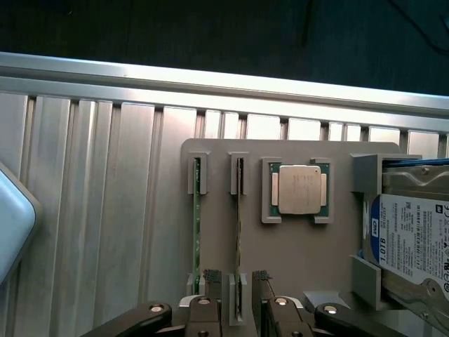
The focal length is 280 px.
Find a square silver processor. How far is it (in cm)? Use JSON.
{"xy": [299, 180], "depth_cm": 24.2}
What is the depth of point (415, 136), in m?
0.271
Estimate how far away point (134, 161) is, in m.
0.261
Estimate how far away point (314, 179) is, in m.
0.243
